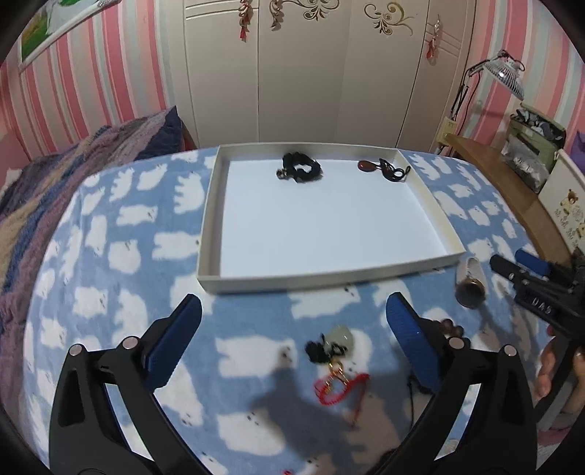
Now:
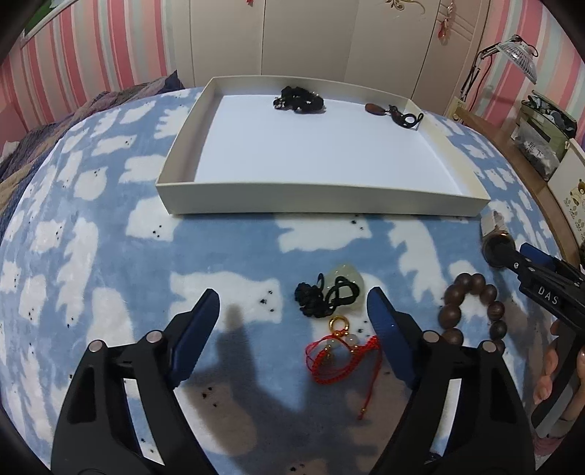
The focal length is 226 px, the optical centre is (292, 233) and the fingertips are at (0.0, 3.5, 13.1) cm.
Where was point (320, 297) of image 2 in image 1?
[322, 351]
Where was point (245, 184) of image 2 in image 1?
[267, 277]
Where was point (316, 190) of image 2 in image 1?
[318, 276]
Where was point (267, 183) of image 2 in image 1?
[283, 276]
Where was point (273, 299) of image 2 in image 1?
[290, 353]
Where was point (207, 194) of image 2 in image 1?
[236, 283]
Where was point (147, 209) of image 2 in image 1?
[186, 286]
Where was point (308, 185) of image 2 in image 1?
[312, 274]
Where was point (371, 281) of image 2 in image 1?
[360, 336]
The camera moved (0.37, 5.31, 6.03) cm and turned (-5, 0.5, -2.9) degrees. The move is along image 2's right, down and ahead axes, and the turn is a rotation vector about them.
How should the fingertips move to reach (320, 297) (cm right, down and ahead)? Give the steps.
In image 1: (322, 351)
Lens distortion: too large to triangulate
Estimated depth ≈ 13.0 cm
Right of the camera = (x − centre x) × depth ÷ focal length = (320 − 292) × 13.0 ÷ 226 = 1.6 cm
Down from the camera = (y − centre y) × depth ÷ focal length = (297 − 233) × 13.0 ÷ 226 = 3.7 cm
Offset = (right, down, depth) − fingertips = (1.6, 3.7, 13.0) − (0.0, 3.5, 13.1) = (1.6, 0.2, -0.1) cm
If I closed now, would that point be between the fingertips? yes
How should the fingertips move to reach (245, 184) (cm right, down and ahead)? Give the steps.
In image 1: (267, 277)
Lens distortion: small
Corrected for the turn = (267, 277) rotated by (5, -0.5, 2.9) degrees = (264, 256)
Shift in y = 256 − 184 = 72 px
Pixels from centre = 256 − 233 = 23 px
Depth = (focal length × move down − pixels from centre × move ahead) ÷ shift = (226 × 5.31 − 23 × 6.03) ÷ 72 = (1200.06 − 138.69) ÷ 72 = 1061.37 ÷ 72 = 14.7 cm
Right of the camera = (x − centre x) × depth ÷ focal length = (245 − 292) × 14.7 ÷ 226 = -3.1 cm
Down from the camera = (y − centre y) × depth ÷ focal length = (184 − 233) × 14.7 ÷ 226 = -3.2 cm
Offset = (right, down, depth) − fingertips = (-3.1, -3.2, 14.7) − (0.0, 3.5, 13.1) = (-3.1, -6.7, 1.6) cm
If I closed now, would that point be between the fingertips? no
